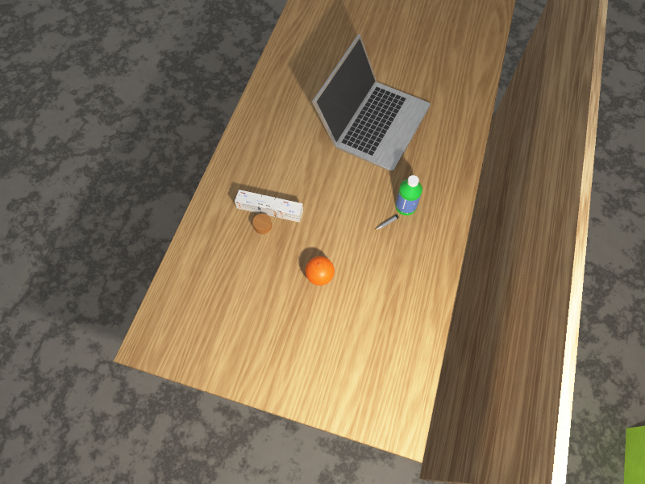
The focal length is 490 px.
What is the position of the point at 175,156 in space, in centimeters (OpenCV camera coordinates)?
(-74.7, -43.6, 247.2)

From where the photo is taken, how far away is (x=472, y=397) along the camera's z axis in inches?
54.50

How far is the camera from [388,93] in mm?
1658

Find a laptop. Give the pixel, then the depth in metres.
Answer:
[368, 111], 1.625 metres

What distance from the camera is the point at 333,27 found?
180.9cm

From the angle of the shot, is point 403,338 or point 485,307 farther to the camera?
point 485,307

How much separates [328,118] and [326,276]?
50.5cm

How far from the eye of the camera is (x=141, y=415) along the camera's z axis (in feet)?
6.383

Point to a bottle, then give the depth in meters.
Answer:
[409, 196], 1.377 meters

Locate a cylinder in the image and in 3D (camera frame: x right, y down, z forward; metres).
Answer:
[262,223], at (-0.177, -0.053, 1.435)

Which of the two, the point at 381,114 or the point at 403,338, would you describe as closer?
the point at 403,338

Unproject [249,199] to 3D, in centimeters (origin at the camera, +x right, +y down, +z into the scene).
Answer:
(-21.7, -12.6, 144.9)

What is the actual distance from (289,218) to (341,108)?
39.6 centimetres

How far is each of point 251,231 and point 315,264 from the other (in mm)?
249

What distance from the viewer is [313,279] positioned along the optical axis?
1.330m

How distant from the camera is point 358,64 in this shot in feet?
5.148

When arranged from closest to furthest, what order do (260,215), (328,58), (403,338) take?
(403,338)
(260,215)
(328,58)

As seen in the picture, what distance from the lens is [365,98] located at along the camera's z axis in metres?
1.646

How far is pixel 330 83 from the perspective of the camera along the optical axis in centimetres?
147.2

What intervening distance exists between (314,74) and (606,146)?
1650 millimetres
